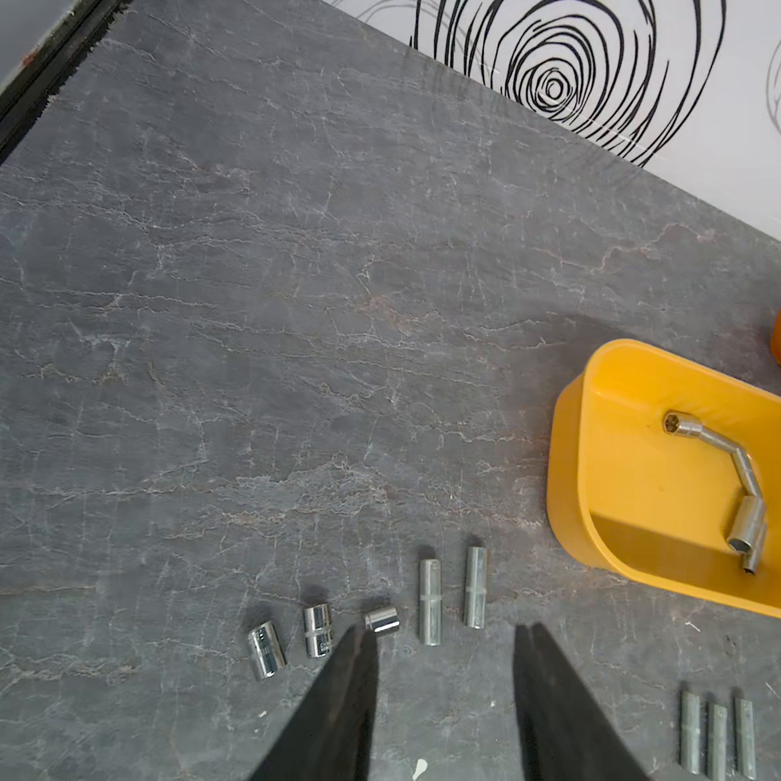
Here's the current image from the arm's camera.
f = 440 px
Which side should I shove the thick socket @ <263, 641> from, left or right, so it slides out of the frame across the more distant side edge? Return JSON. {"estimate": "left"}
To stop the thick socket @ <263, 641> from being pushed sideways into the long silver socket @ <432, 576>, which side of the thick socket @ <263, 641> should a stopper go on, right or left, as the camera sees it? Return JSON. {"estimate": "right"}
